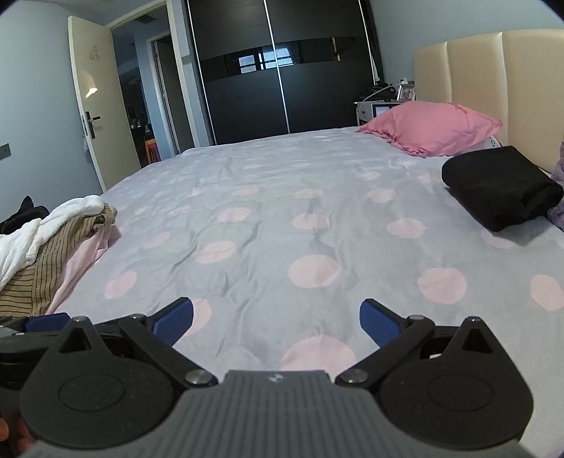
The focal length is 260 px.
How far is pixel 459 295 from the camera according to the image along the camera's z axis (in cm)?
26.2

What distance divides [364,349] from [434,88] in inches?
62.41

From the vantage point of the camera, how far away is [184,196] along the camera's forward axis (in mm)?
775

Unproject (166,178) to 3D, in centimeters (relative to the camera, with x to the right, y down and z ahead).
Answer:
(-49.6, -25.8, 107.0)

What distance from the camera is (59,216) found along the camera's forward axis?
45.6cm

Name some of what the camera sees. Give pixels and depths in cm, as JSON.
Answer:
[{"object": "folded black garment", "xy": [501, 190], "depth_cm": 33.3}]

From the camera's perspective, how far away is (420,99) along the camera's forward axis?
1.371 m

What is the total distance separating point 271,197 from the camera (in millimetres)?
632

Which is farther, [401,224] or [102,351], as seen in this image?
[401,224]

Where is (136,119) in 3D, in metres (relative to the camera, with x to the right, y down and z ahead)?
(-2.324, -1.900, 3.531)

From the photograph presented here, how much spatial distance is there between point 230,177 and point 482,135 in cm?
93.7

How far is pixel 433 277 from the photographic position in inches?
11.80

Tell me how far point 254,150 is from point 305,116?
1352 millimetres

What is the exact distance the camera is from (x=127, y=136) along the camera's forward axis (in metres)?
2.311

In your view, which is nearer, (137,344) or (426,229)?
(137,344)

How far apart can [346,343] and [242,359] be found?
4.22 inches

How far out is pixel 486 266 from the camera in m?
0.288

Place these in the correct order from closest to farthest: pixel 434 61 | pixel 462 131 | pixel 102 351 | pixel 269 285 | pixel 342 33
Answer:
pixel 102 351 < pixel 269 285 < pixel 462 131 < pixel 434 61 < pixel 342 33
